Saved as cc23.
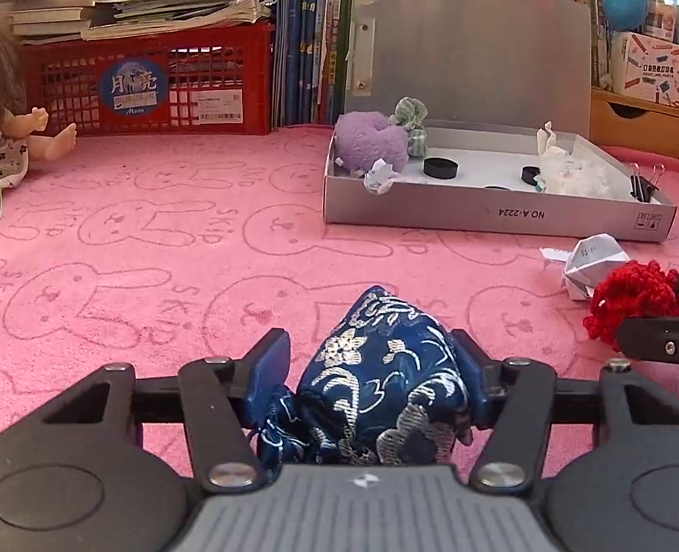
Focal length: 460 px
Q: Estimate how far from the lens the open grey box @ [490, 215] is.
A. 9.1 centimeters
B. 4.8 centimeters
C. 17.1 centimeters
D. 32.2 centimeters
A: D
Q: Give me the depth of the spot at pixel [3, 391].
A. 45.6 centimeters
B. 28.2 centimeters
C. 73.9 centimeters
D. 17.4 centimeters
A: D
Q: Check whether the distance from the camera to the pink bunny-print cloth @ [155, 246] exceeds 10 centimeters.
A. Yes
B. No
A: A
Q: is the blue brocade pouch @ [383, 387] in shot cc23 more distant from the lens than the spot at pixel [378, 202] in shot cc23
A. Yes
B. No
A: B
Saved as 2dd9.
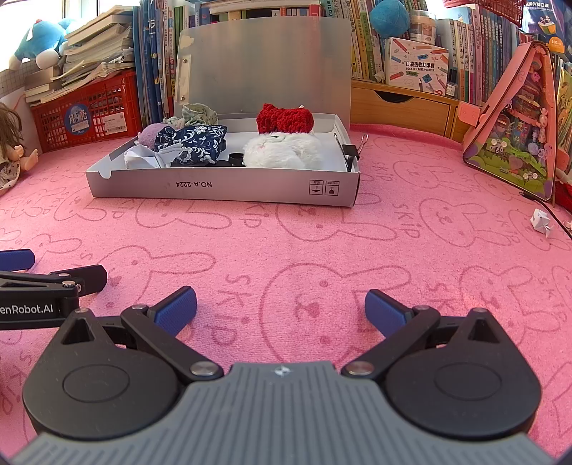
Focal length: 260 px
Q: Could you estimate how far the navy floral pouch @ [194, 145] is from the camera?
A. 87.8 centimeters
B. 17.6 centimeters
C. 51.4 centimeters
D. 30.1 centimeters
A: D
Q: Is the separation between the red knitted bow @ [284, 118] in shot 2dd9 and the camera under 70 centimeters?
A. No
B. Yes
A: B
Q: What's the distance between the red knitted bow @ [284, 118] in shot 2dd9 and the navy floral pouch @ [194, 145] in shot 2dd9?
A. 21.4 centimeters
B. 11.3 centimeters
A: B
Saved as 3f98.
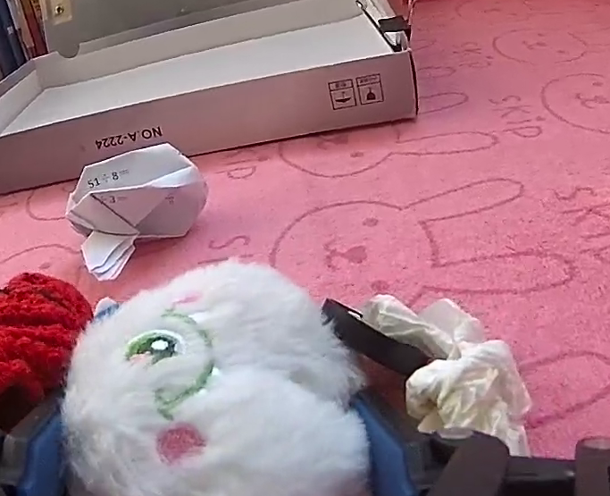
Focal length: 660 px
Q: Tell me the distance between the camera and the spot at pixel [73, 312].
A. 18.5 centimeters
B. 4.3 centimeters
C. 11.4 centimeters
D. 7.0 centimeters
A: A
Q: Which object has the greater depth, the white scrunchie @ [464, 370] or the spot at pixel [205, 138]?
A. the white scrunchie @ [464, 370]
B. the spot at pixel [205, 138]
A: B
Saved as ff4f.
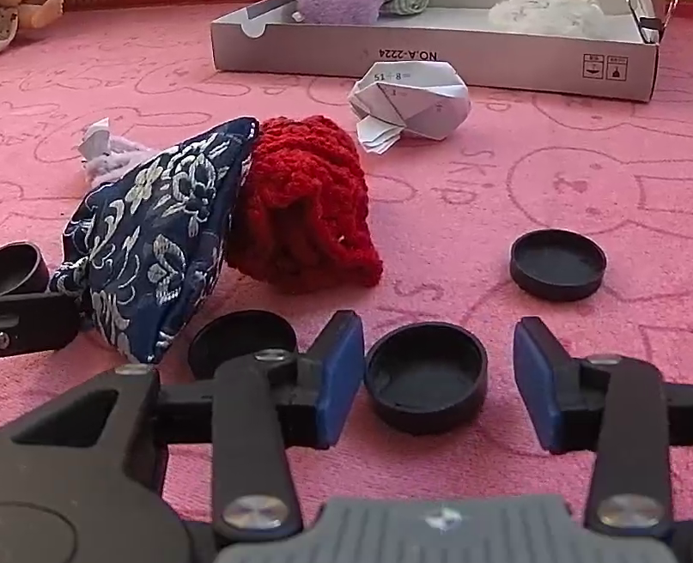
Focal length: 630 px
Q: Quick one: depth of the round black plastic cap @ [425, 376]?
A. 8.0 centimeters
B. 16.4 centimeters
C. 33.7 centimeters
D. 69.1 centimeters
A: B
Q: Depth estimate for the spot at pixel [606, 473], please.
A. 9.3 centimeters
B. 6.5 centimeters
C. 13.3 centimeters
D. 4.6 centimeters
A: B
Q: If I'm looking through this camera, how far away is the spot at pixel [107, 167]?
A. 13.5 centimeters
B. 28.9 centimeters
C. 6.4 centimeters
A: B
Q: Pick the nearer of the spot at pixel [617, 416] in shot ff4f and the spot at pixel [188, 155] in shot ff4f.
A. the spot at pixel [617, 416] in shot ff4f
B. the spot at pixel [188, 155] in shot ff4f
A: A
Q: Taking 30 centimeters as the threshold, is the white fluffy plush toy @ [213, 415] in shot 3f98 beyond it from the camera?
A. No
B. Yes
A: A
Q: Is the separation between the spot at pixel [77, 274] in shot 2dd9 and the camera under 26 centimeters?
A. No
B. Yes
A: B
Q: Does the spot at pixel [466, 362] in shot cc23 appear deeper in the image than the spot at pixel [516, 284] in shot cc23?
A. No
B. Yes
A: A
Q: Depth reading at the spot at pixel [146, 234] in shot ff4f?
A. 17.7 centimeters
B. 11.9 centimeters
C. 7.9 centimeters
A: A
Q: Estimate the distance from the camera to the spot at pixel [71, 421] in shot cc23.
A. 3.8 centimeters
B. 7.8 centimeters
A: B
